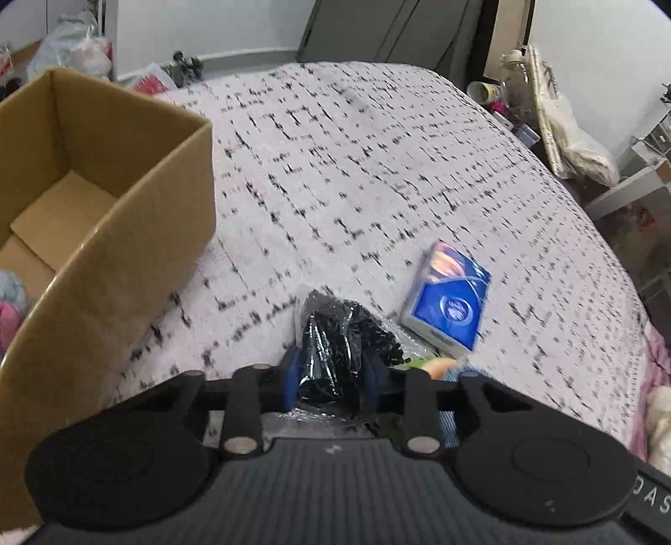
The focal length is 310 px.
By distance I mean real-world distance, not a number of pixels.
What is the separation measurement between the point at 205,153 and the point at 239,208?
0.095 metres

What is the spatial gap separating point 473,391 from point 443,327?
107 mm

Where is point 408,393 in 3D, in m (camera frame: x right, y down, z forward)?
(0.022, 0.032, 0.083)

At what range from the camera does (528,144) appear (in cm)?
55.9

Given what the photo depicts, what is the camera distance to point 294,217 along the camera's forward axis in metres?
0.217

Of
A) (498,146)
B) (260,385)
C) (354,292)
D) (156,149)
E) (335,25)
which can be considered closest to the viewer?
(260,385)

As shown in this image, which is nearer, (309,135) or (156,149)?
(156,149)

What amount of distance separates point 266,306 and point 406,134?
256 millimetres

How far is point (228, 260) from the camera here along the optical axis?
0.189m

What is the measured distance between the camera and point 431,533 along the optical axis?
0.121ft

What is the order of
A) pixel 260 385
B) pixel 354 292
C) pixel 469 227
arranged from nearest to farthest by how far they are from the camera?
1. pixel 260 385
2. pixel 354 292
3. pixel 469 227

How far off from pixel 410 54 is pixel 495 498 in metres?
1.292

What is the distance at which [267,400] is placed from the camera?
92 millimetres

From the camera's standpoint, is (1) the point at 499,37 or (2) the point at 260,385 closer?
(2) the point at 260,385

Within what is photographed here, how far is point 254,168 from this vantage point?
0.230m

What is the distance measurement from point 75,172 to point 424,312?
269 mm

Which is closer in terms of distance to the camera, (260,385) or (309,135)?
(260,385)

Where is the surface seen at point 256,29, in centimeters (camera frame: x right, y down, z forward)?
(-32.9, -108.3, 99.7)

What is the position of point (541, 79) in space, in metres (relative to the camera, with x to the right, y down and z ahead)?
(0.504, -0.483, 0.508)

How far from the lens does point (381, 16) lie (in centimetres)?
90.3

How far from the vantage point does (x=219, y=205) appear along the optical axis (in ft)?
0.674

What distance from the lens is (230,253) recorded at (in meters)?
0.191

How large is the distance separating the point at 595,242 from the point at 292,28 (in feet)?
4.825
